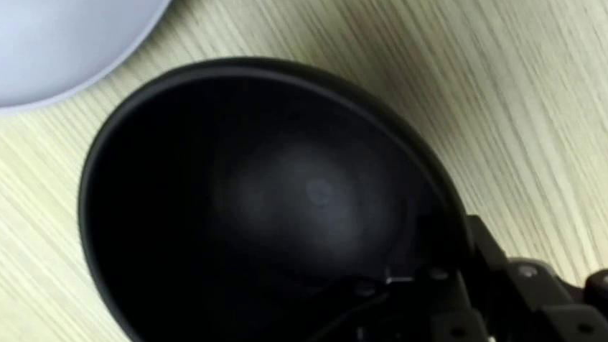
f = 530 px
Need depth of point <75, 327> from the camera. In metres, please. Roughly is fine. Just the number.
0.33
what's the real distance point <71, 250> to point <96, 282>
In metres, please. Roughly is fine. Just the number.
0.15
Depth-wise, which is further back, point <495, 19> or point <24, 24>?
point <24, 24>
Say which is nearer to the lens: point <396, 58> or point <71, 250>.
point <396, 58>
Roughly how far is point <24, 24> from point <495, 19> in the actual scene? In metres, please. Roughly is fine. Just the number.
0.20
